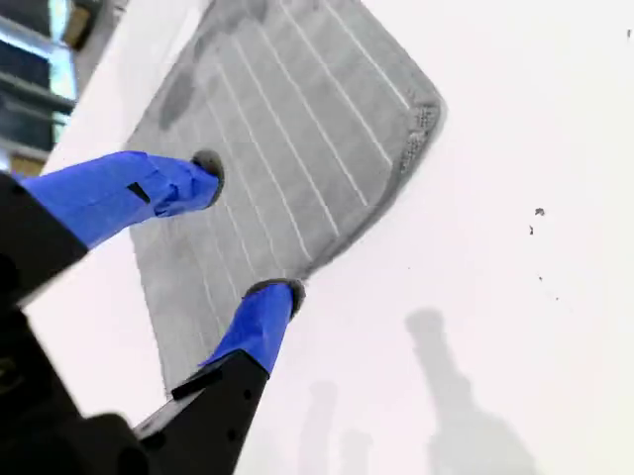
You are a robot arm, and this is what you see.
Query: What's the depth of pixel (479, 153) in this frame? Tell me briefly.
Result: Roughly 19.2cm.
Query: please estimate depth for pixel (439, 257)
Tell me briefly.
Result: Somewhere near 19.8cm.
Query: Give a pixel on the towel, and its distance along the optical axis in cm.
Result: (288, 130), 27.2cm
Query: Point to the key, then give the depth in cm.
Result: I can't tell, because I don't see any key.
